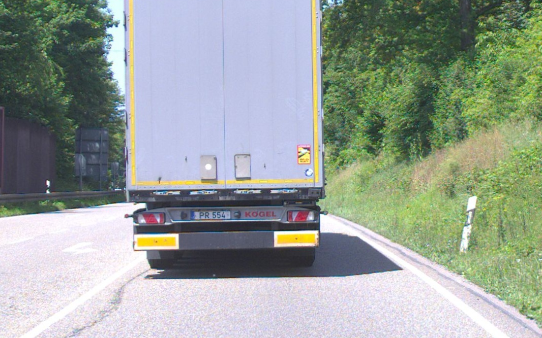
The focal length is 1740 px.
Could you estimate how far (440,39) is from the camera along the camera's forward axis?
67605 mm

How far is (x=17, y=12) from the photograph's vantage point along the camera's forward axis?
2855 inches

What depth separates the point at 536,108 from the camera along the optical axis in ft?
157

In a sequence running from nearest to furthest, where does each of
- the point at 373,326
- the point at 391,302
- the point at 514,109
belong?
the point at 373,326 < the point at 391,302 < the point at 514,109

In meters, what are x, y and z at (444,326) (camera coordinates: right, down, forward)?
(1.58, 1.43, 15.87)

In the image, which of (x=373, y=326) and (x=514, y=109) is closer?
(x=373, y=326)

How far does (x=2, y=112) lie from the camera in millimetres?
75282

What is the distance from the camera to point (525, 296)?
18101 mm

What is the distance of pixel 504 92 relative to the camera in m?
53.1

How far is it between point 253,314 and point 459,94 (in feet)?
155

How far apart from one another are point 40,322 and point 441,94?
5628 centimetres

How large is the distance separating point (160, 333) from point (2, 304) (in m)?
3.99

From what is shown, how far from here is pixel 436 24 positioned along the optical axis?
67.3 m

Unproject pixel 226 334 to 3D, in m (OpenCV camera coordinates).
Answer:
(-0.40, 1.45, 15.40)

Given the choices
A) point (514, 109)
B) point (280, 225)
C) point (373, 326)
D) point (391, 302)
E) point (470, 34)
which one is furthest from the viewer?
point (470, 34)

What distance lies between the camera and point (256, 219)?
71.0 feet

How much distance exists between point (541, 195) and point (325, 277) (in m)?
9.15

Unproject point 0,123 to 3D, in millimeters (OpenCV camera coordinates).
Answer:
(-11634, -1960, 75214)

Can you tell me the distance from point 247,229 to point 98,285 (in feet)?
11.6

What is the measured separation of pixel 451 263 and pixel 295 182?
442cm

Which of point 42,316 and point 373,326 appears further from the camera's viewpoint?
point 42,316

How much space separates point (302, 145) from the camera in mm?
21727
